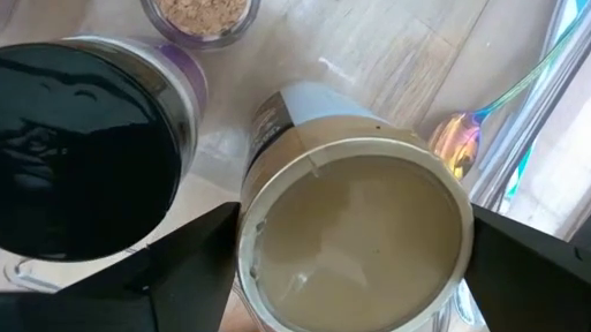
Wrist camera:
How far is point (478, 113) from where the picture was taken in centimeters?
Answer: 21.1 centimeters
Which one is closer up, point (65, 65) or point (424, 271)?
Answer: point (65, 65)
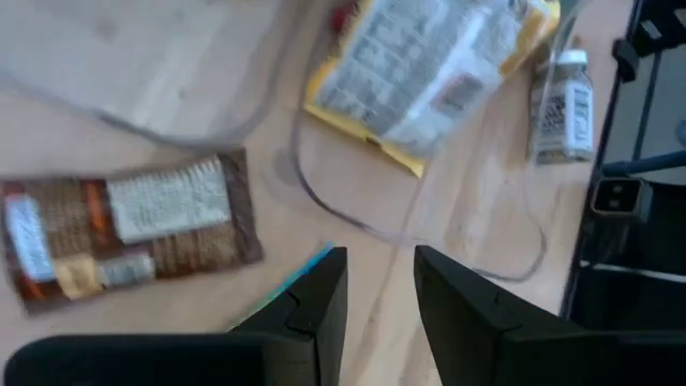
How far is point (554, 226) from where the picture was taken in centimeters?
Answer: 36.7 centimeters
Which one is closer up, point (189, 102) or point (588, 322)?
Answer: point (189, 102)
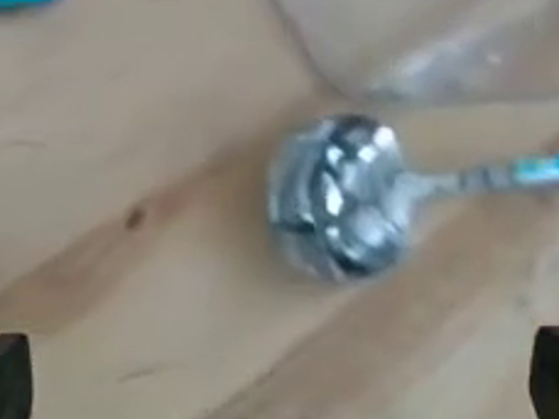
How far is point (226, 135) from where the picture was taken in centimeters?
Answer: 17.3 centimeters
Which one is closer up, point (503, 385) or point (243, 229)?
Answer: point (243, 229)
